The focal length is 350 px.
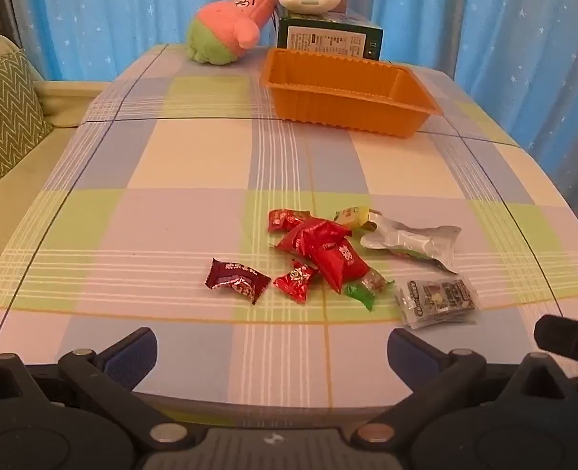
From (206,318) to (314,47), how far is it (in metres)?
0.54

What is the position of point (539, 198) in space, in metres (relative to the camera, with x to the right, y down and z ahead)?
(0.405, -0.061, 0.467)

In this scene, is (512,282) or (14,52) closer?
(512,282)

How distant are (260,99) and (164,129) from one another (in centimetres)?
17.8

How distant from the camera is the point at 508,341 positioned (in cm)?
28.9

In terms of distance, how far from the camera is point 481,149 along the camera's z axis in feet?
1.79

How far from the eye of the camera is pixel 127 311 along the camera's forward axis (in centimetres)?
27.7

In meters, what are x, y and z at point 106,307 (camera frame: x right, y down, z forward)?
(-0.158, 0.063, 0.275)

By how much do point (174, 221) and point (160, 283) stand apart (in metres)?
0.08

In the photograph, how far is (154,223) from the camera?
352mm

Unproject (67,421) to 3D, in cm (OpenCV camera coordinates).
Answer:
(-4.4, 3.7, 5.3)

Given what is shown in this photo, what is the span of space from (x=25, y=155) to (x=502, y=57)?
1550 mm

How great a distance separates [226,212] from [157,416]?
31.9cm

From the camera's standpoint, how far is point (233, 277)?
295 millimetres

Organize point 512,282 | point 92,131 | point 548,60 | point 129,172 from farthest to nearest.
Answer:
point 548,60 > point 92,131 > point 129,172 > point 512,282

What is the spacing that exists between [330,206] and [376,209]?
0.06m

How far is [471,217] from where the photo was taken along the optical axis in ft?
1.35

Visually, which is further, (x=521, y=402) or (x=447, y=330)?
(x=447, y=330)

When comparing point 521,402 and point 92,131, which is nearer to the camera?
point 521,402

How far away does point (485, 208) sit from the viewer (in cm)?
43.0

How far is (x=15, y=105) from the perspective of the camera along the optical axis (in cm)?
87.0

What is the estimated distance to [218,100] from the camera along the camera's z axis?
55.5cm

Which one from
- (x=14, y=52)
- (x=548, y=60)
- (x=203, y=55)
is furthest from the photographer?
(x=14, y=52)
